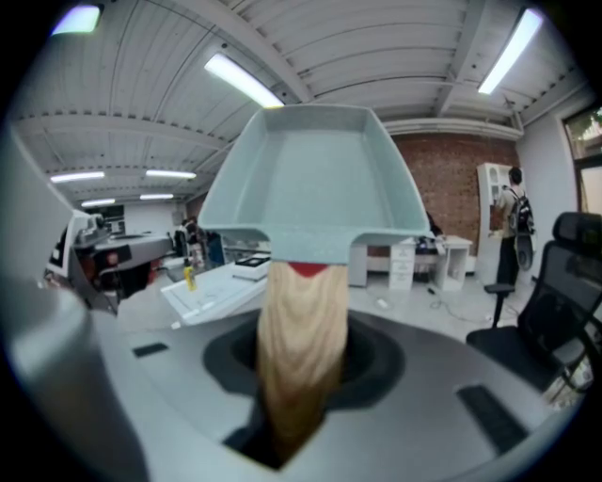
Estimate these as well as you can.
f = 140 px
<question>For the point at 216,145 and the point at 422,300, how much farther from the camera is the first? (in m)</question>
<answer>0.72 metres.</answer>
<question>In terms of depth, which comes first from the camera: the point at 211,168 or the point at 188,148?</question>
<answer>The point at 188,148.</answer>
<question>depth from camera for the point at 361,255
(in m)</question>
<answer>1.97 metres.</answer>
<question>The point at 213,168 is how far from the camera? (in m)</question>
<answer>3.66 metres.</answer>
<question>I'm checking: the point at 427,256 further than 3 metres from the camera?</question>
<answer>No.</answer>
